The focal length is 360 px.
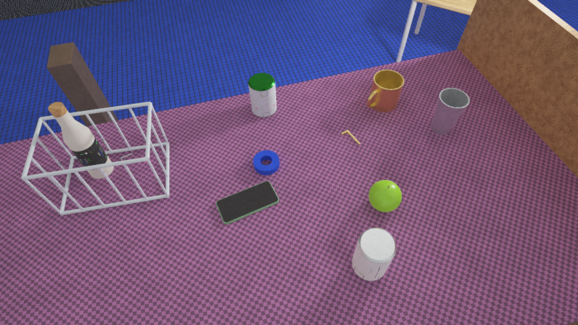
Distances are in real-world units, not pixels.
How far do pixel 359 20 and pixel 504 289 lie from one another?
7.509 feet

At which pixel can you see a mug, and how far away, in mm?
(385, 95), 1018 mm

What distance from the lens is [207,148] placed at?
3.276 feet

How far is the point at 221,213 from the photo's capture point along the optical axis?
0.868 m

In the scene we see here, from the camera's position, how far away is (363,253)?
698 mm

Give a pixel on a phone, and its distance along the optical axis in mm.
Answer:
[247,202], 886 mm

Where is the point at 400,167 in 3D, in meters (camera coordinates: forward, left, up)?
(0.950, -0.292, -0.013)

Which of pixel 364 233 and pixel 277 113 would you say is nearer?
pixel 364 233

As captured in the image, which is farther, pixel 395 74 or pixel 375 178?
pixel 395 74

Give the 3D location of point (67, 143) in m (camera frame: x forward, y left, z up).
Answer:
(0.834, 0.508, 0.044)

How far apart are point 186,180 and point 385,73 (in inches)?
24.96

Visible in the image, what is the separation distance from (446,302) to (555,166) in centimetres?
50.2

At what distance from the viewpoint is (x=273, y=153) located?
96.1 centimetres

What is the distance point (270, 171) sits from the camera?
0.931 metres

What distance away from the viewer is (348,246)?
82.2cm

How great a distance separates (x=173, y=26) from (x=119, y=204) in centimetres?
210.7

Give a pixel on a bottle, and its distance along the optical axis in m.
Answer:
(80, 140), 0.835 m

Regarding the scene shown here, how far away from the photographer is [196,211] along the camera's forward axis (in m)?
0.883

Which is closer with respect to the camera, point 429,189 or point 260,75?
point 429,189

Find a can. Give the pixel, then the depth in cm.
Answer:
(262,94), 98.8 cm

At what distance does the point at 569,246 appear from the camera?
813 mm
